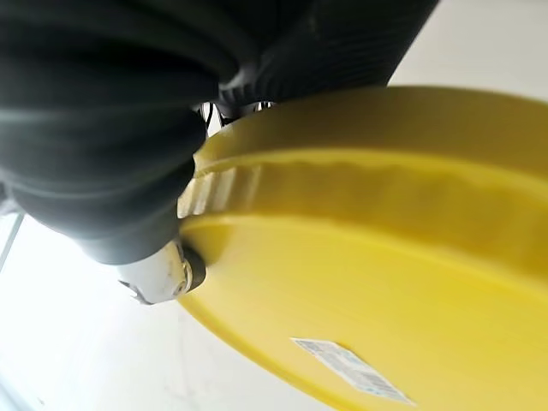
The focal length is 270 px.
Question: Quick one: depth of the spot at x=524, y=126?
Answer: approximately 5.0 cm

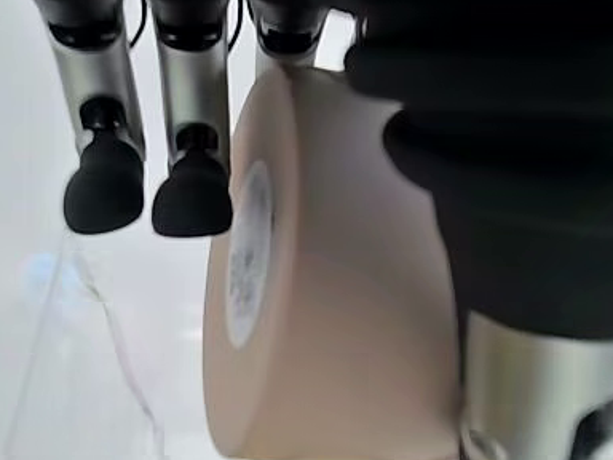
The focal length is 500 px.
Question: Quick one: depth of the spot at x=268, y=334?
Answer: approximately 9.5 cm

